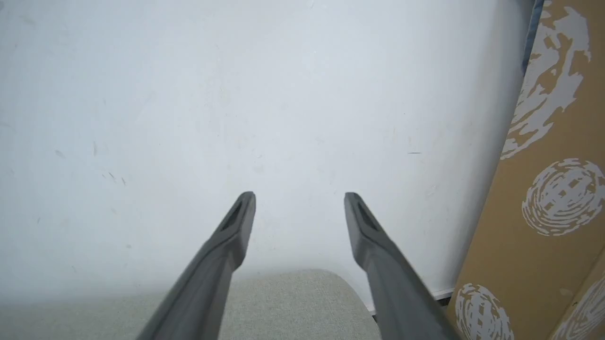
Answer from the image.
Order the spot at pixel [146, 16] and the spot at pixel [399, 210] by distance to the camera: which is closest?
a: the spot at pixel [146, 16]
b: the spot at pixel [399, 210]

a

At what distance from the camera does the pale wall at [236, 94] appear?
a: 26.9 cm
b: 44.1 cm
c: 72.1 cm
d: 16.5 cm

b

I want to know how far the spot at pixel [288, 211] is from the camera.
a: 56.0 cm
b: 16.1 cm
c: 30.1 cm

a

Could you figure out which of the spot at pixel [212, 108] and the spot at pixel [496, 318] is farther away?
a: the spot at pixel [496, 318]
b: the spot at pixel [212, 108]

a

